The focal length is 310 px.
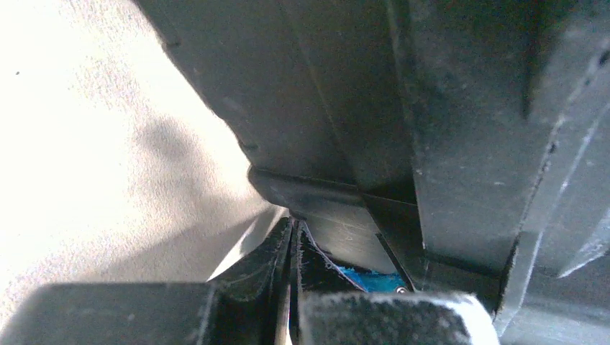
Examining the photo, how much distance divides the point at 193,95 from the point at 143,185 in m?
0.036

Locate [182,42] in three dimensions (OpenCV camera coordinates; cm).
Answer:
(-3.9, -4.0, 9.3)

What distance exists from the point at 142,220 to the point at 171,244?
0.054 ft

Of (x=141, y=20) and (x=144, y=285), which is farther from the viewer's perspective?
(x=141, y=20)

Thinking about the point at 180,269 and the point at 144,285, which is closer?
the point at 144,285

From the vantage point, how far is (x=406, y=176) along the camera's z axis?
9.6cm

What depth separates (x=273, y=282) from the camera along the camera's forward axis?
7.9 cm

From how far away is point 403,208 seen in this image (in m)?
0.109

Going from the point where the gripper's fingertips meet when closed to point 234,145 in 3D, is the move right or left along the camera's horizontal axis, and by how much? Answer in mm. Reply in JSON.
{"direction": "left", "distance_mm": 25}

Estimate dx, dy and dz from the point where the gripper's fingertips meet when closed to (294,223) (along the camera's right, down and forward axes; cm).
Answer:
(0.1, -0.3, -1.1)

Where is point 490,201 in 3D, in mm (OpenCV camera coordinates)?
(44, 6, 75)

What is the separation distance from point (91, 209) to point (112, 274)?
0.074ft

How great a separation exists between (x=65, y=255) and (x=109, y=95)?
4.6 centimetres

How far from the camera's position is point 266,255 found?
3.83 inches

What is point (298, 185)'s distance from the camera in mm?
128

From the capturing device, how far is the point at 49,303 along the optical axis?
32mm

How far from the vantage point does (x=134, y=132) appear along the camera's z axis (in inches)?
3.79

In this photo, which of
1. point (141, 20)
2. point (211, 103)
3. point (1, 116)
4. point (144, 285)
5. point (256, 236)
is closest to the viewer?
point (144, 285)

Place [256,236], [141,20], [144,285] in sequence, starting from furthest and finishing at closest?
[256,236] → [141,20] → [144,285]

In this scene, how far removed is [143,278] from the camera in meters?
0.106

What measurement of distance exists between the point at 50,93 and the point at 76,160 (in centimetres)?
1.8

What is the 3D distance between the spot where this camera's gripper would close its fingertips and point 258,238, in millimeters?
22

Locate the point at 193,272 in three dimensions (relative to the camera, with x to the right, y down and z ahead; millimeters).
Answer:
(-47, 39, 124)

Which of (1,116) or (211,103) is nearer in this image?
(1,116)

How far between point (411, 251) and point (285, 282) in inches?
1.92

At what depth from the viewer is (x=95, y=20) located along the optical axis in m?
0.082
